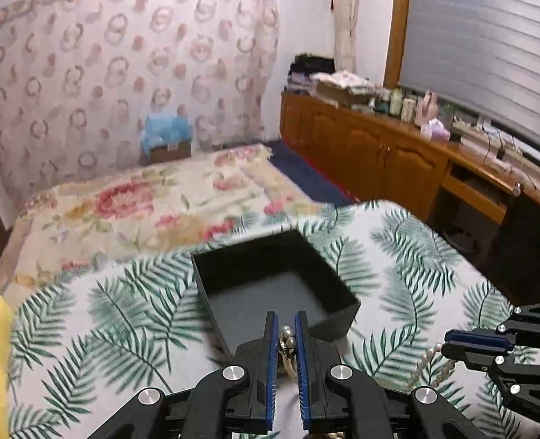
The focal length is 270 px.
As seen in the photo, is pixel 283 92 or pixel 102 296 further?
pixel 283 92

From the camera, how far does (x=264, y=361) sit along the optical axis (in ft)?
0.279

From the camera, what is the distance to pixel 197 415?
56 mm

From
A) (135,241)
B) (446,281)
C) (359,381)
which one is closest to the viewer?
(359,381)

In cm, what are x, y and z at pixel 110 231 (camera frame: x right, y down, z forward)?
(-57.2, 2.6, 85.8)

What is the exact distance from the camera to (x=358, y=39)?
1775mm

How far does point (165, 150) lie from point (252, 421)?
1890mm

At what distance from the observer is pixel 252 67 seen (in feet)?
6.278

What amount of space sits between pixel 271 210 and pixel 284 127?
1.541 metres

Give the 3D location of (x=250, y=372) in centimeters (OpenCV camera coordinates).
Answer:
(-0.7, 5.1, 8.1)

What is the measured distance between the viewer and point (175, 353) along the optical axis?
0.782ft

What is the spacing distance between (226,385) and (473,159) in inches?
58.62

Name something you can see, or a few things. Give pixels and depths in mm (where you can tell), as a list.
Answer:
- leaf-print cloth (110, 327): 254 mm
- pearls (429, 365)
- silver chain necklace (287, 347)
- wooden cabinet (398, 154): 1363 mm
- floral bed (145, 203): 1016 mm
- open black box (274, 281): 323 mm

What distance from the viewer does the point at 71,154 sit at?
1.561 metres

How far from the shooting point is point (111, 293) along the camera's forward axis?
0.966 feet

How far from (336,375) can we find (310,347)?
0.019 metres

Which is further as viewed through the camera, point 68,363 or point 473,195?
point 473,195

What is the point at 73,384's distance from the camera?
188mm
